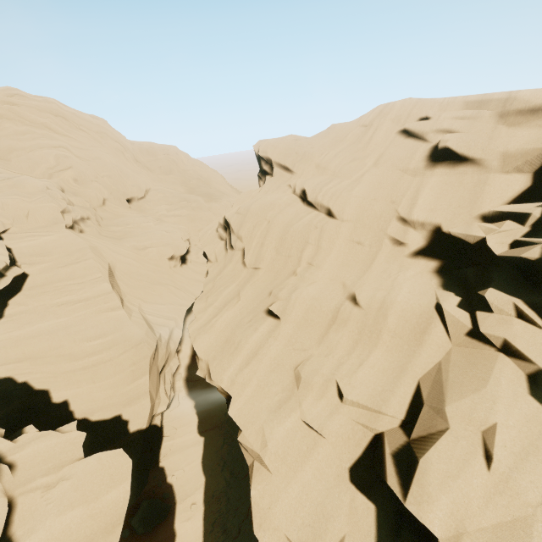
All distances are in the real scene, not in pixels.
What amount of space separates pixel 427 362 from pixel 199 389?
2119 centimetres

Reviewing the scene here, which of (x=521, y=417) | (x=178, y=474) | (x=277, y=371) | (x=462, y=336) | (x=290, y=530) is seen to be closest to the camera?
(x=521, y=417)

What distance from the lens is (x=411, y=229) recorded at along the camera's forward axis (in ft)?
21.5

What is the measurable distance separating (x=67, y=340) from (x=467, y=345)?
1780cm

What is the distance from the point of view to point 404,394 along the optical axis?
4309mm

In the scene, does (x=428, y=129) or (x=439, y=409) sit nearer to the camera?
(x=439, y=409)

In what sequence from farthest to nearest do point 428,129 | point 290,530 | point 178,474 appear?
point 178,474 > point 428,129 > point 290,530

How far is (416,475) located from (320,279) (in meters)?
4.46

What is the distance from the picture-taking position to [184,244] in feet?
93.4

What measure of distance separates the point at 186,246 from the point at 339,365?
26.9 metres

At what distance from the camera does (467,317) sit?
4.66m

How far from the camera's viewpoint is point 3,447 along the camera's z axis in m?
6.80

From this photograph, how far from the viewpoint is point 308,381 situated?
5.06 m

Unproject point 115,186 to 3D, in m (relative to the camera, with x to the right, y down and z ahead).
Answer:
(-17.06, -9.25, 29.75)

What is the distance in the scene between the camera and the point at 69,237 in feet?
61.8

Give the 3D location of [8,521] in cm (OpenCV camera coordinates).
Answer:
(-555, 528, 572)

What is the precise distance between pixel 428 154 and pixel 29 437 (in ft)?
42.1

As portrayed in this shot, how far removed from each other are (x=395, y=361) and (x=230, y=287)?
5.15 m

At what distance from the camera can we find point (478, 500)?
111 inches

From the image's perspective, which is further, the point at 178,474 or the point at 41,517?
the point at 178,474

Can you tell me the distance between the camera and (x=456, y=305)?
4883 millimetres

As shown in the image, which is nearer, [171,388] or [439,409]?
[439,409]

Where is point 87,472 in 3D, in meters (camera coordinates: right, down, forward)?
(-4.49, 4.93, 6.64)
